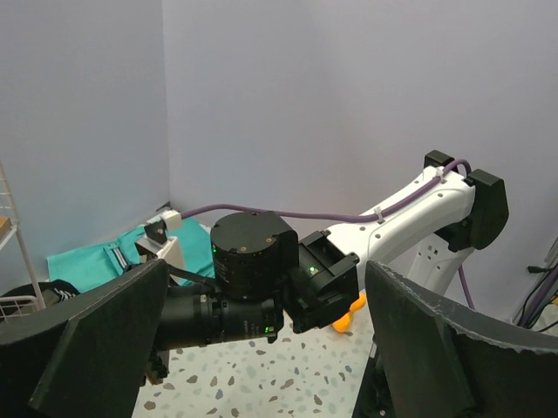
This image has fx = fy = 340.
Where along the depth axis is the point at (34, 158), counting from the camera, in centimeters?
68.6 centimeters

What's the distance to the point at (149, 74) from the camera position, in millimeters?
890 millimeters

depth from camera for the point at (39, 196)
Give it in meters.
0.719 meters

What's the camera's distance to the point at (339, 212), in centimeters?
88.4 centimeters

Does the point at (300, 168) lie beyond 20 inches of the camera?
yes

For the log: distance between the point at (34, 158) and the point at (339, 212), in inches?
27.2 inches

